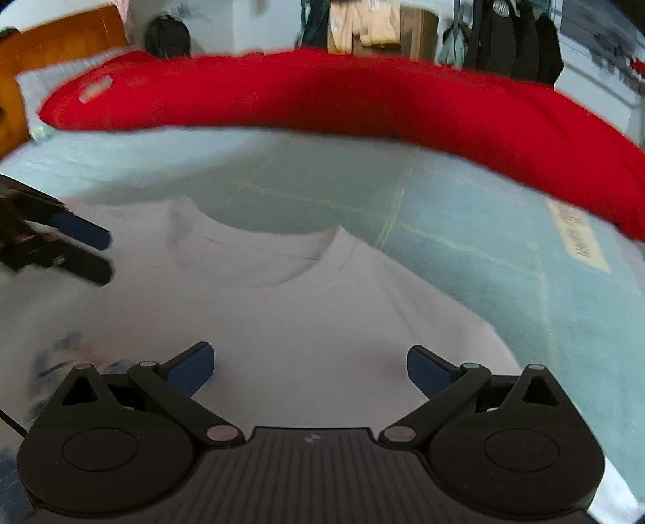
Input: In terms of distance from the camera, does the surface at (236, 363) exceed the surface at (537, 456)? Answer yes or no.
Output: yes
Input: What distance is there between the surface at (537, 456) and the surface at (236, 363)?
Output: A string stretched from the surface at (537, 456) to the surface at (236, 363) would measure 136 mm.
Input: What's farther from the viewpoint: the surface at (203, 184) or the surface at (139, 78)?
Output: Between the surface at (203, 184) and the surface at (139, 78), the one lying at greater depth is the surface at (139, 78).
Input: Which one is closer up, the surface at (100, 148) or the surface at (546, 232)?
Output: In this photo, of the surface at (100, 148) and the surface at (546, 232), the one closer to the camera is the surface at (546, 232).
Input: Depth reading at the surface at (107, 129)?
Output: The surface at (107, 129) lies at roughly 490 mm from the camera.
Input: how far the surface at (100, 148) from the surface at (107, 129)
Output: As the crow flies, the surface at (100, 148) to the surface at (107, 129) is 108 mm.
